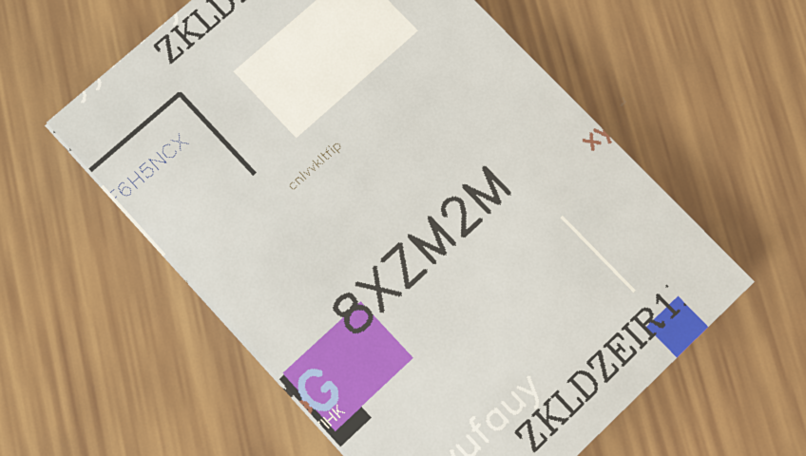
1. How far would I have to move to get from the surface at (693, 404) to the surface at (797, 220) in a straight line?
As the crow flies, the surface at (693, 404) to the surface at (797, 220) is 2.6 inches.
2. Depth of the surface at (721, 269) from the viewer?
The depth of the surface at (721, 269) is 13.0 inches.
3. What's the depth of the surface at (489, 339) in this frame?
Relative to the camera, the surface at (489, 339) sits at a depth of 12.8 inches.
4. What's the camera depth reading for the surface at (222, 283)?
Relative to the camera, the surface at (222, 283) sits at a depth of 12.9 inches.
5. Let me know the depth of the surface at (797, 220).
In this image, the depth of the surface at (797, 220) is roughly 13.8 inches.
